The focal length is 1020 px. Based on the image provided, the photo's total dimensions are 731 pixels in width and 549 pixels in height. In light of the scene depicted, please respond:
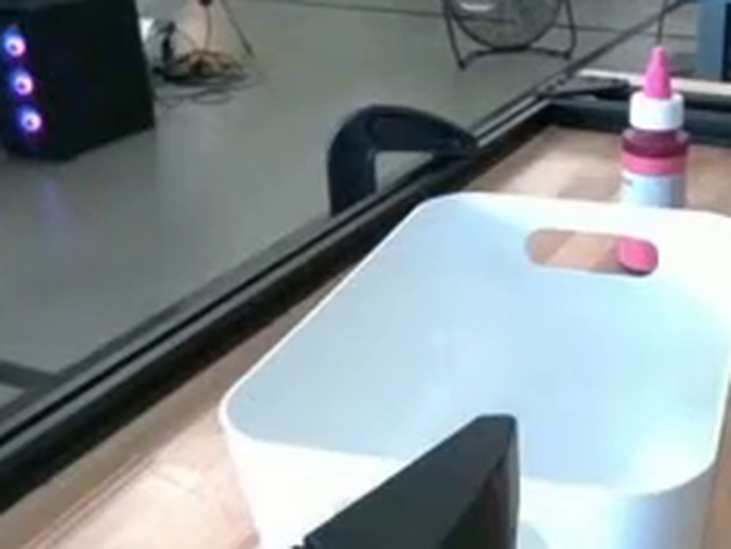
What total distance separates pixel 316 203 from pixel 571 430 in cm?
282.3

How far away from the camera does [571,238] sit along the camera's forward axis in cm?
54.0

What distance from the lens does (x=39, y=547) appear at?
38.6cm

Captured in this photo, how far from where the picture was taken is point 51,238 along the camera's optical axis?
312.0cm

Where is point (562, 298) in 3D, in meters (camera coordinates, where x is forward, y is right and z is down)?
(0.387, 0.076, 0.009)

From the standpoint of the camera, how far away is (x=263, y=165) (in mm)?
3544

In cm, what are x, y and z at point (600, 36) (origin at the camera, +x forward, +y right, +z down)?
(477.1, 111.5, -113.5)

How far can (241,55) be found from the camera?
4.668 m

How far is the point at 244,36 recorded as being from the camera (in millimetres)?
5038

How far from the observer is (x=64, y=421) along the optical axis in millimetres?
430

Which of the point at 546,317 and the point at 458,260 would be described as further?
the point at 458,260

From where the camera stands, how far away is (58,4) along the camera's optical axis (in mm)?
3683

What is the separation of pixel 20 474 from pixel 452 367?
164 mm

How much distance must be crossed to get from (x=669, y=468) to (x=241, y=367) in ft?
0.674

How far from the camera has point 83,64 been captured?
3.790 metres

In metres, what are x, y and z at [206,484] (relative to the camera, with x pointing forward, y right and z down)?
(0.408, -0.057, 0.079)

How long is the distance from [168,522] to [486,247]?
159mm

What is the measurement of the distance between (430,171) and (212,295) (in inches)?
8.11

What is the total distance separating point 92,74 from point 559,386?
3.632 meters
